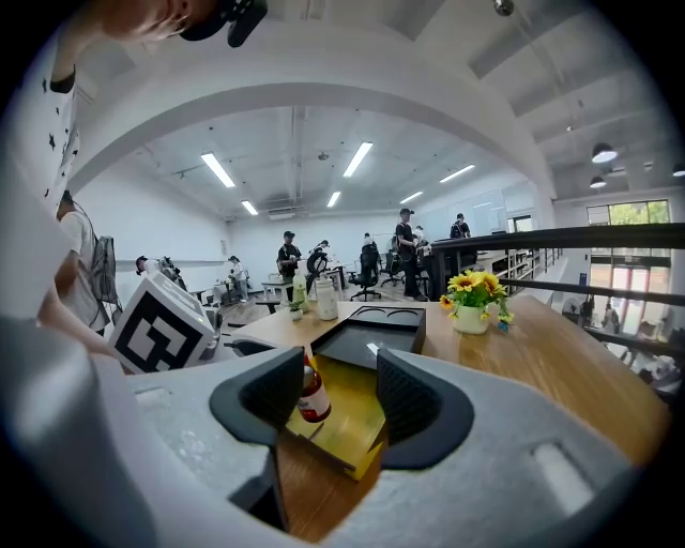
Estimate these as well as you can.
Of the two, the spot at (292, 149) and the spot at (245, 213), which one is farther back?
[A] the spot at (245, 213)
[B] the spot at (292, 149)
A
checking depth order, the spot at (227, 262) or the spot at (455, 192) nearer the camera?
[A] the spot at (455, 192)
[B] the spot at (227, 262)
A
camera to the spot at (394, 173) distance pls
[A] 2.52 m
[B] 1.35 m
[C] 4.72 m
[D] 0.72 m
C
